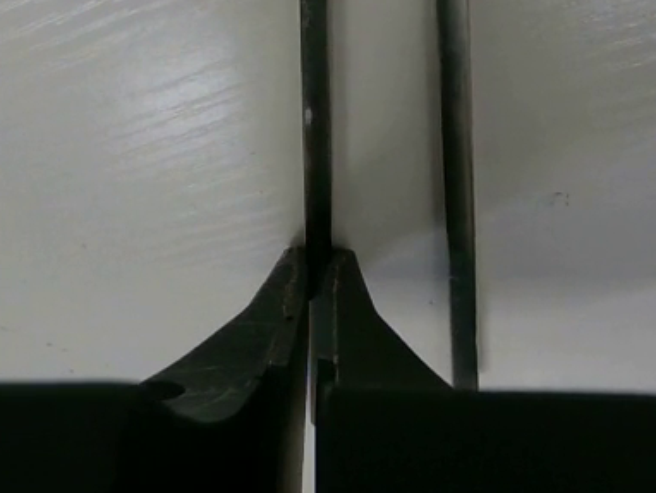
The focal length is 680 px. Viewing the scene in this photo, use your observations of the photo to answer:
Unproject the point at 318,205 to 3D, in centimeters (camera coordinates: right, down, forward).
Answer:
(-0.2, -0.8, 13.5)

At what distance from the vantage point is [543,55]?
0.111m

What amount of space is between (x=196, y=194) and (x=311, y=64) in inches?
1.55

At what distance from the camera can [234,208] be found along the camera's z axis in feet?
0.456

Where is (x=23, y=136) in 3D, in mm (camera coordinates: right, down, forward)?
(-58, -21, 128)

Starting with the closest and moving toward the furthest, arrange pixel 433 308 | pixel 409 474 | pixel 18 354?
pixel 409 474 → pixel 433 308 → pixel 18 354

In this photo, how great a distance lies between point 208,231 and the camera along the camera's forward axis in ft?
0.473

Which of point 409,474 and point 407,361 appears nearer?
point 409,474

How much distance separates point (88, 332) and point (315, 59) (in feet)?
0.321

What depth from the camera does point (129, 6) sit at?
0.108 m

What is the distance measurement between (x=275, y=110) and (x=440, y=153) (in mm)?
32

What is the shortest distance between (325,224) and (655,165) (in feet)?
0.214

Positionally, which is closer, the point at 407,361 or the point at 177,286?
the point at 407,361

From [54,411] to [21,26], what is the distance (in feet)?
0.319

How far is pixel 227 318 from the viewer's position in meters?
0.165

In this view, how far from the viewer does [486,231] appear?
14.0 cm

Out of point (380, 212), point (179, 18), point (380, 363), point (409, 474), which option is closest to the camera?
point (409, 474)

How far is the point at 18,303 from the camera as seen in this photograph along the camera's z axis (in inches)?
6.49

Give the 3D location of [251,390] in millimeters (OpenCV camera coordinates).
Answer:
(-8, 15, 75)

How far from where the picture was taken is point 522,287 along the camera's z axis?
152mm

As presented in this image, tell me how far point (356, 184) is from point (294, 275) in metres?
0.023

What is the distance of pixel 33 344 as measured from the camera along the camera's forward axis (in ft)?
0.578

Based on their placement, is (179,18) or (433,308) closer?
(179,18)
